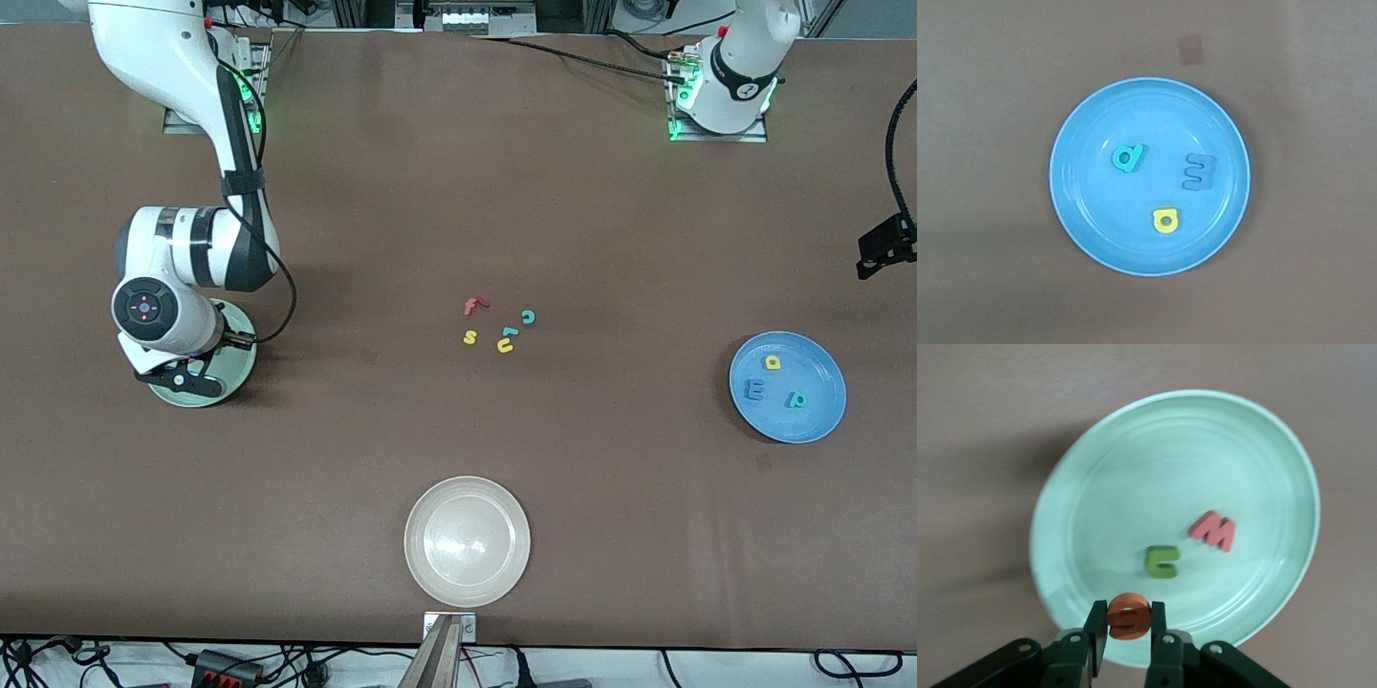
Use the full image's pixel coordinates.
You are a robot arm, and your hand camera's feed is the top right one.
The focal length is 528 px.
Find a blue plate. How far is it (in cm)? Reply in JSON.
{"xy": [1090, 208], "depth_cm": 53.8}
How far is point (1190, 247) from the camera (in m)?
0.541
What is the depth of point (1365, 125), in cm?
54.0
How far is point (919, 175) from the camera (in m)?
0.543
